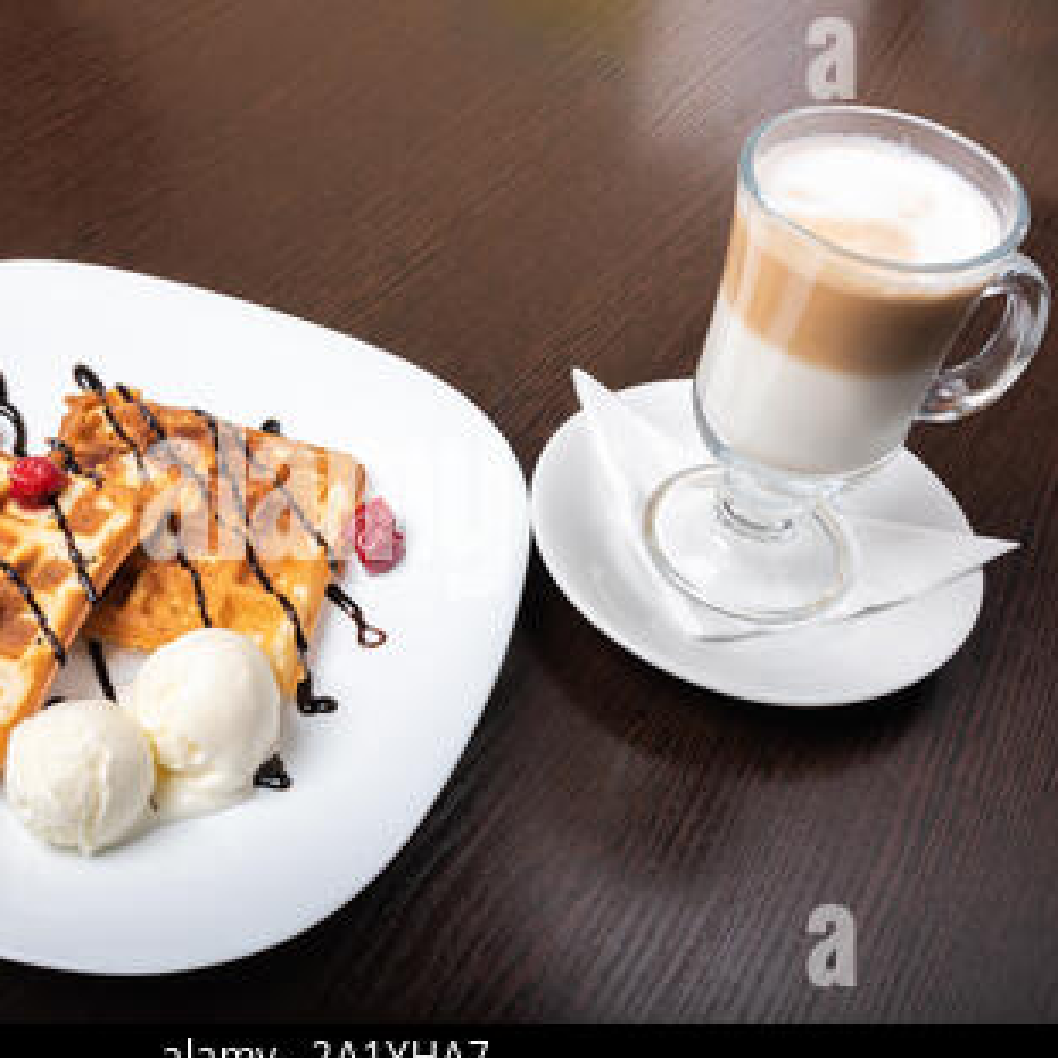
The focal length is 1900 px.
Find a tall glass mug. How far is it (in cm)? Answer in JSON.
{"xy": [837, 346], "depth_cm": 53.8}
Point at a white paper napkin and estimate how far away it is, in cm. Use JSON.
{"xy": [875, 537], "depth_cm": 59.5}
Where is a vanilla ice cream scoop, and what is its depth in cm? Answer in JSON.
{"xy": [206, 718], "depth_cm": 52.5}
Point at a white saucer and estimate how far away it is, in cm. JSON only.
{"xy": [762, 656], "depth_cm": 55.8}
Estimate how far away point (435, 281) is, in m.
0.698
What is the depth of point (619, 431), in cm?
62.3
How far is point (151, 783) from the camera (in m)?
0.529
